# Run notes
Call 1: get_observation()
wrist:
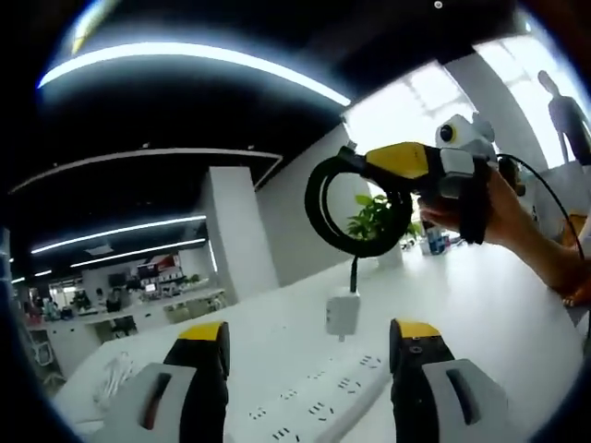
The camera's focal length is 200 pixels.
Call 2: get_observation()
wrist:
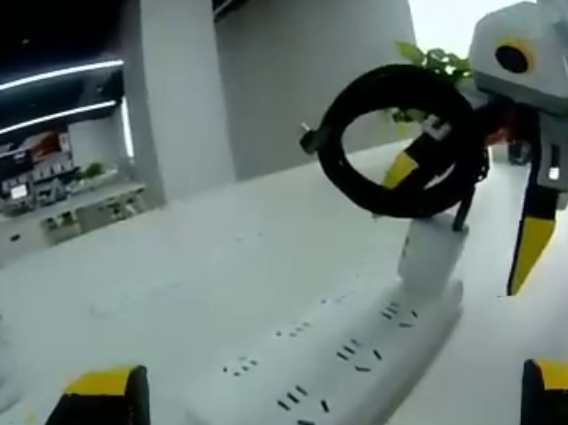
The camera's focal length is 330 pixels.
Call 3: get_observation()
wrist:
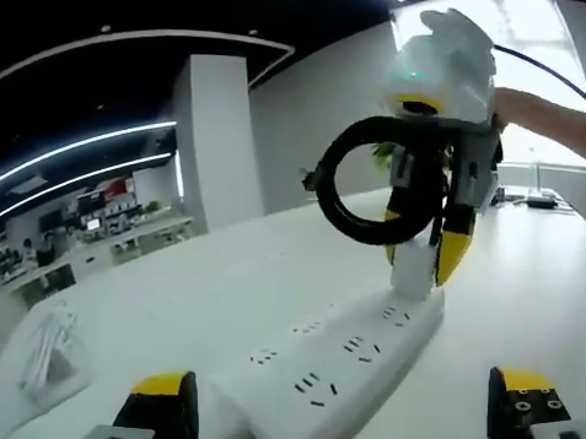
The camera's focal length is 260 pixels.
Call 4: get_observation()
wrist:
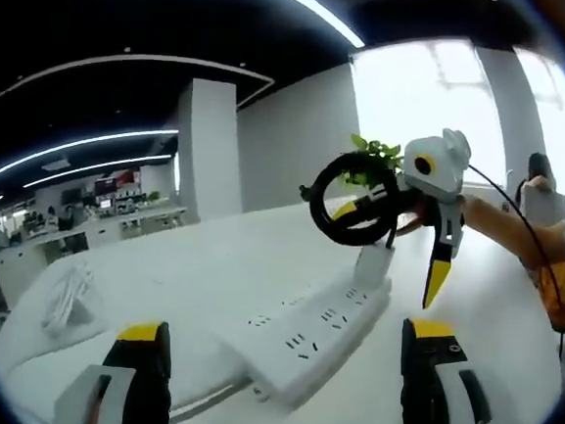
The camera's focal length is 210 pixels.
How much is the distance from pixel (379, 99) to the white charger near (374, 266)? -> 257 cm.
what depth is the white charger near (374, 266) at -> 22 cm.
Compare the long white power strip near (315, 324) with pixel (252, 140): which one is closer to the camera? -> The long white power strip near (315, 324).
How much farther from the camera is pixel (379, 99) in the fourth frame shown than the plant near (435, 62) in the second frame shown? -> 125 cm.
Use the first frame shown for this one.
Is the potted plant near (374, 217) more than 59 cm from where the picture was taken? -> Yes.
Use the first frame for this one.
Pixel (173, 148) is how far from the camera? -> 220 cm.
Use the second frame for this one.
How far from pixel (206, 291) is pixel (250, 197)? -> 49 cm.
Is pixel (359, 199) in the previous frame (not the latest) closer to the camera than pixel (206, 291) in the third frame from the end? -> No.
